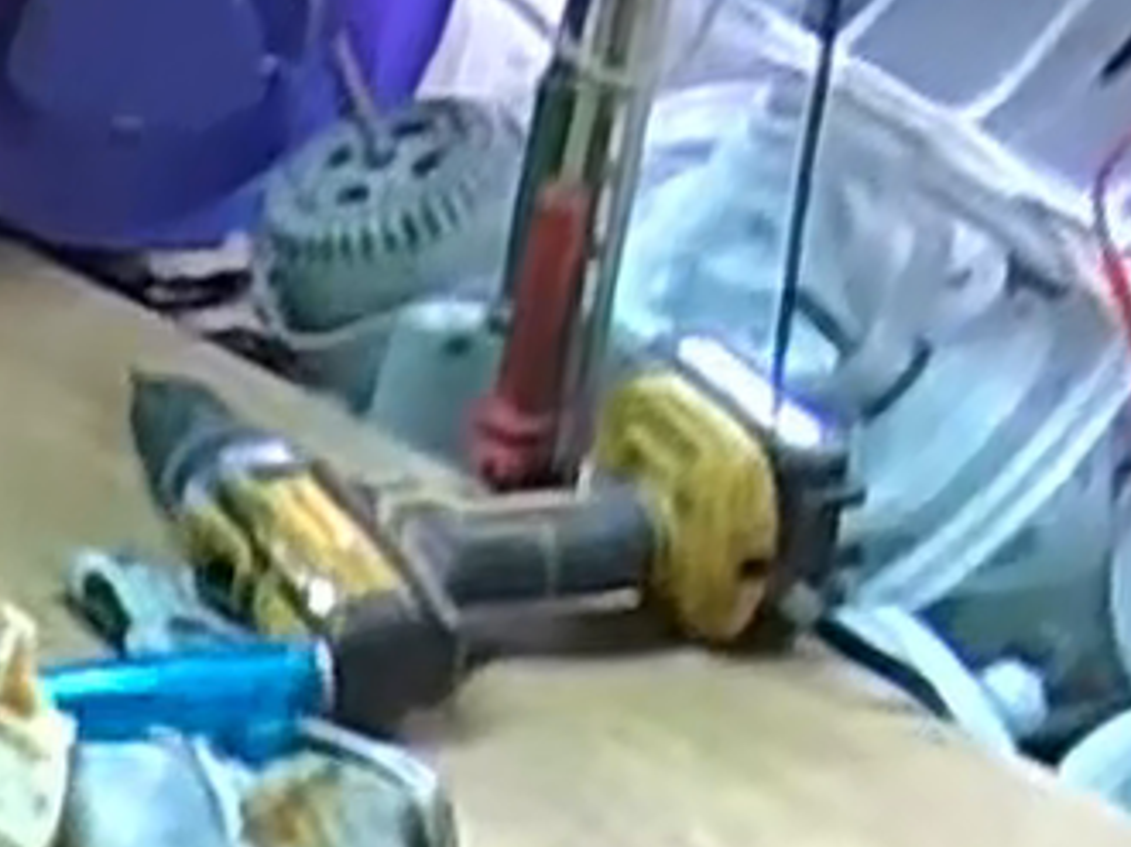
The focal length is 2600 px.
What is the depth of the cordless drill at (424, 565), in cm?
91.4
